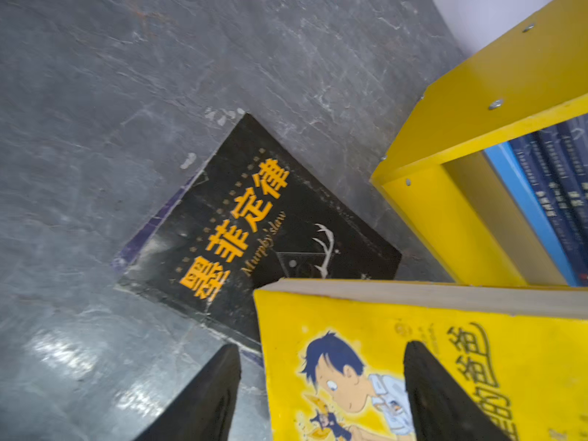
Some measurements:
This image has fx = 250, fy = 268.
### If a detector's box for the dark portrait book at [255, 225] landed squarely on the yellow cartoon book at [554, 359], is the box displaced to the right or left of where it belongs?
Right

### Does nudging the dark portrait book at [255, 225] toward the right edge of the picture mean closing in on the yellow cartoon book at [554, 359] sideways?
Yes

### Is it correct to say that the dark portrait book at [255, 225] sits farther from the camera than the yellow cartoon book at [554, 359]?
Yes

